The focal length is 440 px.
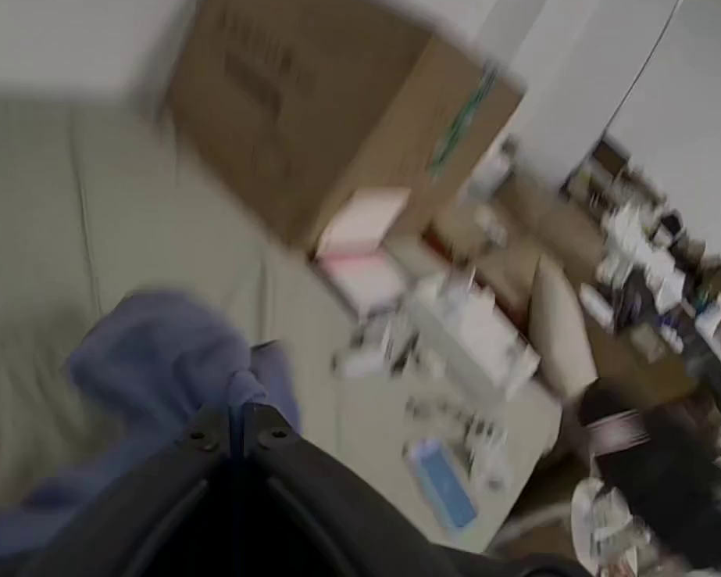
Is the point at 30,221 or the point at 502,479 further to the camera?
the point at 502,479

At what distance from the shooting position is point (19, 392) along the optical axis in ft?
1.152

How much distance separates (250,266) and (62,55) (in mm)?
636

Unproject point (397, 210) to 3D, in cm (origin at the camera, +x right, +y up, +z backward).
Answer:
(8.3, 16.3, -95.0)

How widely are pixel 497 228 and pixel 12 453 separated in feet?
4.911

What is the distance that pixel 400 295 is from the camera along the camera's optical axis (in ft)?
3.032

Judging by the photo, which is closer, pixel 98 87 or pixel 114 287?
pixel 114 287

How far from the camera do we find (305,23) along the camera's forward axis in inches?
28.15

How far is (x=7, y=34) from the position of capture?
0.573 m

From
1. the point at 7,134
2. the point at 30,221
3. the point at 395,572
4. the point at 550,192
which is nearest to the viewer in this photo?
the point at 395,572

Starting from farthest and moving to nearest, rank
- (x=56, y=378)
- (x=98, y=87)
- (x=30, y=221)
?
(x=98, y=87) > (x=30, y=221) > (x=56, y=378)

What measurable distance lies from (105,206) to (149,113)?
0.436m

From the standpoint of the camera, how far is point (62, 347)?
416mm

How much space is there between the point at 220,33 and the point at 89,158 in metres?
0.425

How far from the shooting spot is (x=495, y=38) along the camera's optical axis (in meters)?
1.884

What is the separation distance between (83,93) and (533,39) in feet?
6.574

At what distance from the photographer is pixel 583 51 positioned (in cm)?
229.7

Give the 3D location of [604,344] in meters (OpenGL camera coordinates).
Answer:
(0.842, -0.206, -1.412)

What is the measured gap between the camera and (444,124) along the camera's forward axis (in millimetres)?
803

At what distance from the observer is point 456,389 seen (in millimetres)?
801

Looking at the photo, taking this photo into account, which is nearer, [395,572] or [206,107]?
[395,572]

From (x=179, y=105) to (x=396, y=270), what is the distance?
2.156ft

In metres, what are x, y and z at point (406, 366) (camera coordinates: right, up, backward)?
(0.083, -0.135, -0.777)
